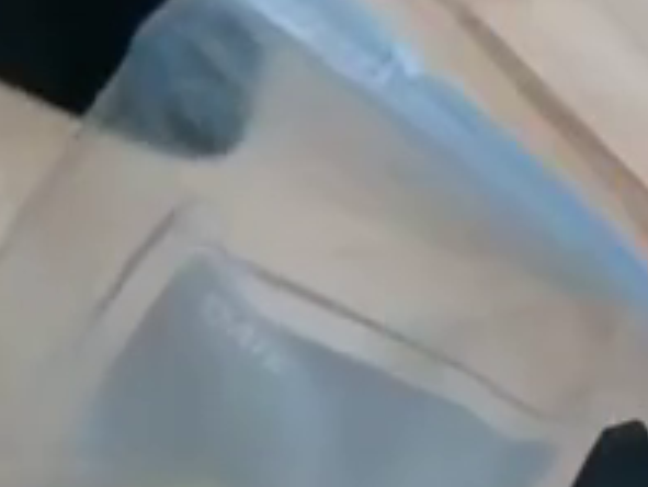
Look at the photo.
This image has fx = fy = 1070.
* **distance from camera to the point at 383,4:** 0.548 meters
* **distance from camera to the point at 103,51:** 0.101 meters
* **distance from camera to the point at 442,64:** 0.495 meters
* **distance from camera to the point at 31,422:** 0.344 meters
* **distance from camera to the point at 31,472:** 0.330 meters
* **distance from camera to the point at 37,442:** 0.338 meters
